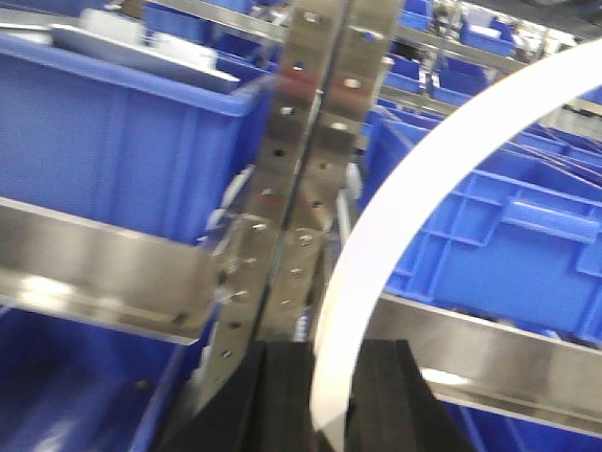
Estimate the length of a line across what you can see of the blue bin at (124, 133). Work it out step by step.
Physical span ≈ 15.1 cm
Opposite edges: (113, 223), (132, 70)
Span in the image = √((132 − 113)² + (223 − 70)²) = 154 px
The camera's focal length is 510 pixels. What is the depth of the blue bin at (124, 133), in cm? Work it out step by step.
Distance from the camera = focal length × physical span / span in the image = 510 × 15.1 / 154 = 50.0 cm
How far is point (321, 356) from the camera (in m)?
0.097
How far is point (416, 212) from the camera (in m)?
0.095
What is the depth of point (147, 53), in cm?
50.2
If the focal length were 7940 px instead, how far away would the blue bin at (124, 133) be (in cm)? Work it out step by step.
Distance from the camera = focal length × physical span / span in the image = 7940 × 15.1 / 154 = 778.5 cm
